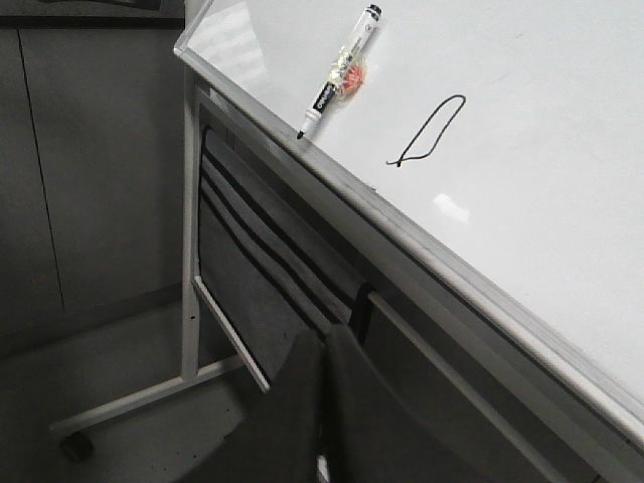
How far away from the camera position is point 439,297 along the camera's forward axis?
1.246ft

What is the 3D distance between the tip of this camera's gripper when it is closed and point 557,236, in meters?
0.255

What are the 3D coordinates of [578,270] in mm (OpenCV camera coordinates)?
(157, 24, 309)

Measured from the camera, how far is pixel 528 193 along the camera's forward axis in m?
0.341

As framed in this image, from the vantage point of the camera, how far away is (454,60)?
1.330 ft

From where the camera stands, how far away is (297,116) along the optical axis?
501 mm

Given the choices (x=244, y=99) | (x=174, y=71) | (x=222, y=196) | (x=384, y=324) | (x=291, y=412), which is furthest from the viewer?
(x=174, y=71)

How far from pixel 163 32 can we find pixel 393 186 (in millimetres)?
721

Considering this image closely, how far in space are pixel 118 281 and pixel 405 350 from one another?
0.977m

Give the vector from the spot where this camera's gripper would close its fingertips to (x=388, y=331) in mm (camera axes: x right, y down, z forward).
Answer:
(63, 69, 380)

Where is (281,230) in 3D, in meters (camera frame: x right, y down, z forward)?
(-0.056, 0.000, 0.610)

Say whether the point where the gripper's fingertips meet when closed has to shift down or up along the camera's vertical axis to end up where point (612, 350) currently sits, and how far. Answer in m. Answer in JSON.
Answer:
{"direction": "down", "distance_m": 0.037}

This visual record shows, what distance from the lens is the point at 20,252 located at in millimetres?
1050

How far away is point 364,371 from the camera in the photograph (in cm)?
9.0

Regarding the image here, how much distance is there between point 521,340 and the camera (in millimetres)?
313

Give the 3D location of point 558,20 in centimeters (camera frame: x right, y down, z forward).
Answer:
(16.9, -15.2, 36.0)

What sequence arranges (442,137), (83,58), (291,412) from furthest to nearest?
1. (83,58)
2. (442,137)
3. (291,412)

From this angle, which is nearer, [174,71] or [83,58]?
[83,58]

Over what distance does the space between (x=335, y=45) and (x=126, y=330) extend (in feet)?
3.717

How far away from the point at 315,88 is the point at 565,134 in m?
0.248

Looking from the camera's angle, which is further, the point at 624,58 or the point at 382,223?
the point at 382,223

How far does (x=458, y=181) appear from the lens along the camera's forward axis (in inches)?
14.75

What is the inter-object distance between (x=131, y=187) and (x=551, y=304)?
984 millimetres

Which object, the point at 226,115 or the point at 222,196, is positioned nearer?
the point at 226,115

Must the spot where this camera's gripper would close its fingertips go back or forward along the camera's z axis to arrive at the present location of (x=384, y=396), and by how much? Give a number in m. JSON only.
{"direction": "back", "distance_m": 0.035}

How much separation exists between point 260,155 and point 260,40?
0.434ft

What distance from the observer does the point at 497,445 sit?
40.6 centimetres
